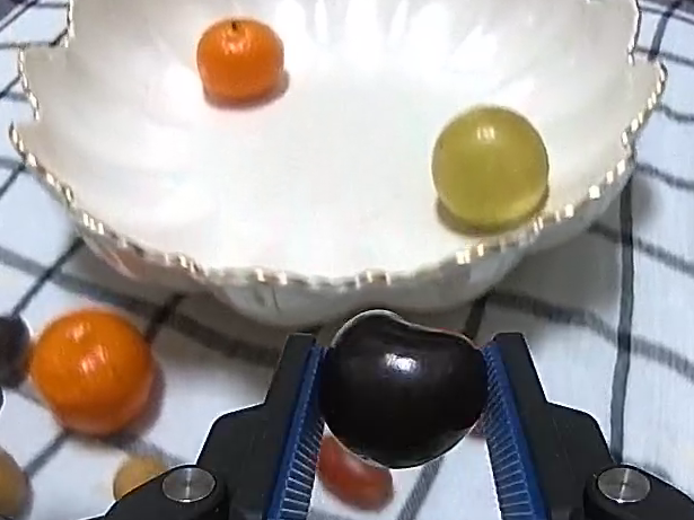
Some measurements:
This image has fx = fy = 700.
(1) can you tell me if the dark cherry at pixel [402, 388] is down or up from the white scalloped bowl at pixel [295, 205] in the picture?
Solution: Down
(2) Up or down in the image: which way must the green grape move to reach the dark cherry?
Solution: Down
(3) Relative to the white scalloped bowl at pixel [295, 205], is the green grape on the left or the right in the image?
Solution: Right
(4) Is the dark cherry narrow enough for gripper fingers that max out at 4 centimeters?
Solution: Yes
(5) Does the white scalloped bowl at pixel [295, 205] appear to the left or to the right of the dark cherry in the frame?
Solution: Left
